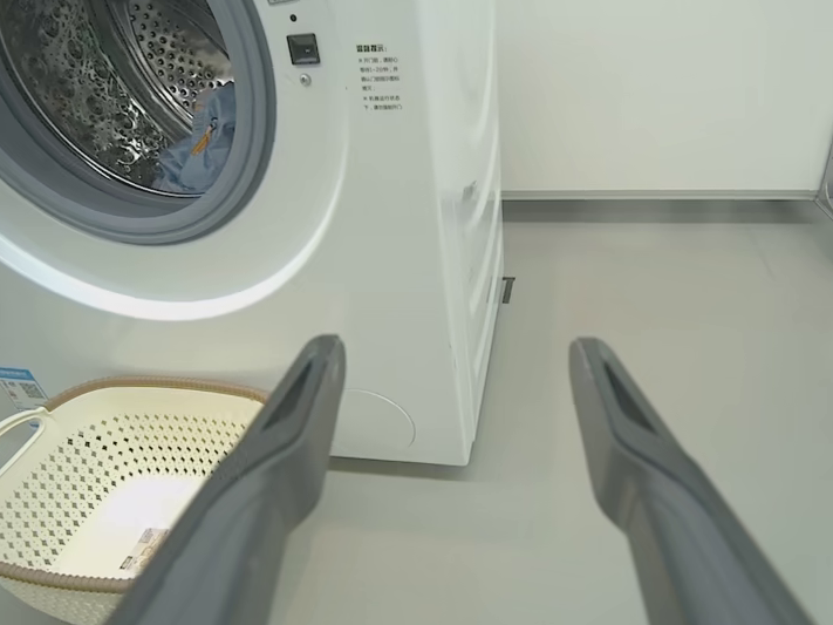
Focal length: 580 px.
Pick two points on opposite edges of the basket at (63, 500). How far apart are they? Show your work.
Physical size ~ 22.0 cm
Edges: (1, 584), (155, 378)
Apparent size = sqrt((155 - 1)**2 + (584 - 378)**2) = 257 px
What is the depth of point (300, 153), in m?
0.435
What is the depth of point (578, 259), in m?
0.970
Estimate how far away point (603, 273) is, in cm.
92.6
